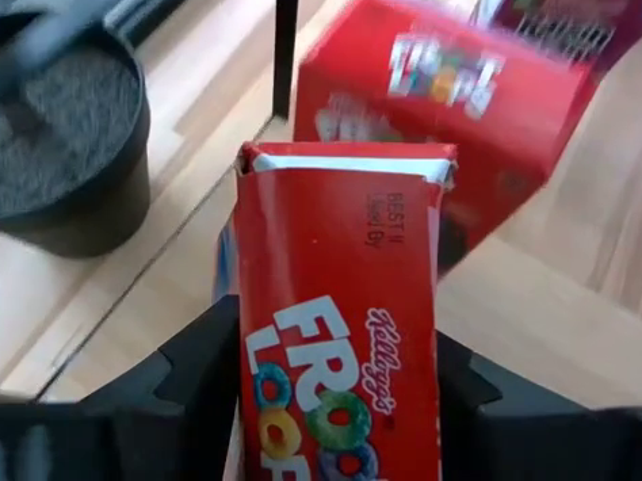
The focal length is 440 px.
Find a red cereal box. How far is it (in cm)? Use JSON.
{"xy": [339, 305], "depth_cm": 7.0}
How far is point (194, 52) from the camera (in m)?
0.336
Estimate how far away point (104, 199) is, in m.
0.202
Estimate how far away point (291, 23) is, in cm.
20.5
